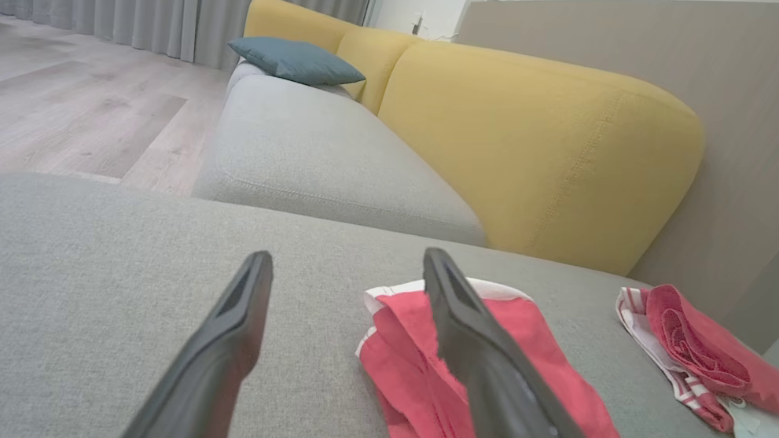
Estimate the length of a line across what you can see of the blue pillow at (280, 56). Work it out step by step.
Physical span ≈ 65.6 cm
Edge pixels: (228, 42), (364, 78)
Apparent span = √((364 - 228)² + (78 - 42)²) = 141 px
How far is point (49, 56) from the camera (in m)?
2.228
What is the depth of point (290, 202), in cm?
63.7
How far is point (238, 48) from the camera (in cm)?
175.7
